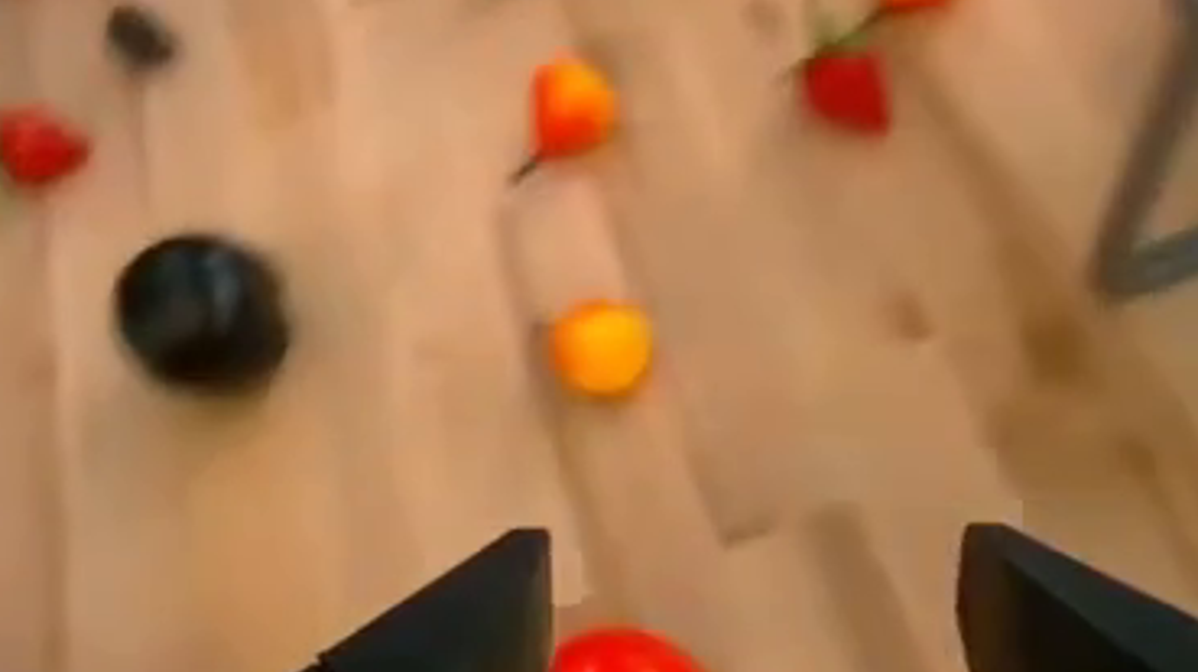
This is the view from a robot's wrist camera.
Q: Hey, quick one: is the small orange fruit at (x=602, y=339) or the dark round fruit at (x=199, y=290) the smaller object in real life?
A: the small orange fruit
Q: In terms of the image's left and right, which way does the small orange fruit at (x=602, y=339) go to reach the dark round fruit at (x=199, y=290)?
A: left
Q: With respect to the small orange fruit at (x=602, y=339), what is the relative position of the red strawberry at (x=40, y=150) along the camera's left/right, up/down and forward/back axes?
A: left 23.8 cm, then up 8.3 cm, then forward 9.1 cm
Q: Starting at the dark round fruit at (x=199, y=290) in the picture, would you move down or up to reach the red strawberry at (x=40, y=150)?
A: up
